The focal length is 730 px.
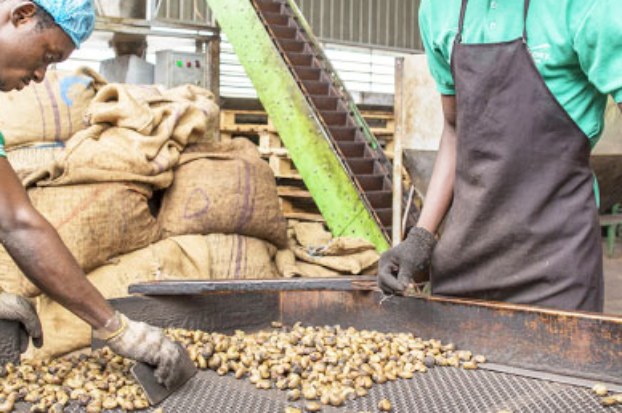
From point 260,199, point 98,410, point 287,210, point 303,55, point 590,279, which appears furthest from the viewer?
point 287,210

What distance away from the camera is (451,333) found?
1.70 m

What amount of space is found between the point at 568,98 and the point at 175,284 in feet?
3.49

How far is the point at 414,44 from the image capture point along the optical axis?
1324 cm

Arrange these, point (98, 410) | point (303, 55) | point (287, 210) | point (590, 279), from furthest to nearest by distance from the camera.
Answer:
point (287, 210), point (303, 55), point (590, 279), point (98, 410)

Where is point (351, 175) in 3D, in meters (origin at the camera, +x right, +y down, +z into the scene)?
(0.23, -0.18, 4.05)

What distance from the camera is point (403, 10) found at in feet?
43.1

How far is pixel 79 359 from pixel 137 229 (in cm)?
157

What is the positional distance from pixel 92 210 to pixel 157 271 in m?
0.39

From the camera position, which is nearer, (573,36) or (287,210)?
(573,36)

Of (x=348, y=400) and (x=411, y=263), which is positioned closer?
(x=348, y=400)

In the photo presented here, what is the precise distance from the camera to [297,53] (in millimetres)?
4548

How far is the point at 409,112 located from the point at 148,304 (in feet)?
8.50

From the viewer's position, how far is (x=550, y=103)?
5.35 feet

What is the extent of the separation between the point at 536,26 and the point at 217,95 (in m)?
4.31

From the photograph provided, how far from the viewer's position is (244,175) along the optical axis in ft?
11.8

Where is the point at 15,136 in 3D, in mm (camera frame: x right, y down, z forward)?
(-1463, -347, 3593)

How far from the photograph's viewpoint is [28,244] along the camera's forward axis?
4.97 ft

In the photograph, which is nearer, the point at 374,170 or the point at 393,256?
the point at 393,256

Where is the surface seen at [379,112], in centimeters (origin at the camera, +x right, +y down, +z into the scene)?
(59, -81, 620)

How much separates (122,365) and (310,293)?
0.52 m

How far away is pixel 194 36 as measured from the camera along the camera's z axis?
18.8 feet

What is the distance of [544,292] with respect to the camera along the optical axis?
1706 millimetres
